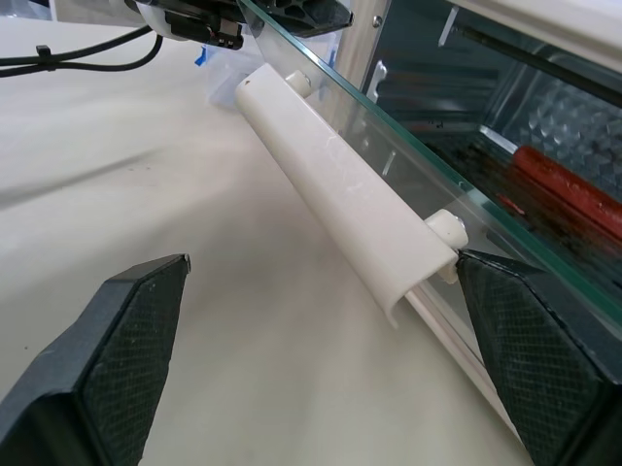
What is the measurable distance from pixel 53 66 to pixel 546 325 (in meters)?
0.352

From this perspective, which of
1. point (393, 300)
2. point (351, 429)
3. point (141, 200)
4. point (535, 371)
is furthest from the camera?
point (141, 200)

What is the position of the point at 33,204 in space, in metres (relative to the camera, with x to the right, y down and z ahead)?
(-0.183, -0.019, 0.258)

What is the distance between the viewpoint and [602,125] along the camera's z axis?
344 mm

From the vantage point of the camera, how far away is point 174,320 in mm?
92

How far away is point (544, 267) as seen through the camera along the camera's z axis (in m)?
0.090

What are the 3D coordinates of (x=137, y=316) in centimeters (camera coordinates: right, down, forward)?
(-3.1, 1.6, 7.2)

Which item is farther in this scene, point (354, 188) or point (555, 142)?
point (555, 142)

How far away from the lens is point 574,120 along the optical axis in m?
0.364

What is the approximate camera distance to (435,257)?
0.096 m

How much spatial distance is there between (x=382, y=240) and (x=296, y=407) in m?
0.125

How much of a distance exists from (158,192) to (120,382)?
24.6cm

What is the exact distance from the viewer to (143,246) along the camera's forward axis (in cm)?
25.0

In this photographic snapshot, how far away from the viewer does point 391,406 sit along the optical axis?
20.0cm

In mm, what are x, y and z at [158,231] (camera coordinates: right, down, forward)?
(-99, -1, 262)

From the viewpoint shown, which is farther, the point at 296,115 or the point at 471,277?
the point at 296,115

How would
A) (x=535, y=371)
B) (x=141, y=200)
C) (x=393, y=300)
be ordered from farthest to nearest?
(x=141, y=200) → (x=393, y=300) → (x=535, y=371)

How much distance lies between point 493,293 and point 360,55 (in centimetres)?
22.2

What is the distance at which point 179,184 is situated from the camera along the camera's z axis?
0.989ft

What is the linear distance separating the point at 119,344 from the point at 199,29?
191mm

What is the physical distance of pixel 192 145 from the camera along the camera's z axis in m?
0.345

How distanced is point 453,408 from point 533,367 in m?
0.159

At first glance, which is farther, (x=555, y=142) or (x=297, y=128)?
(x=555, y=142)
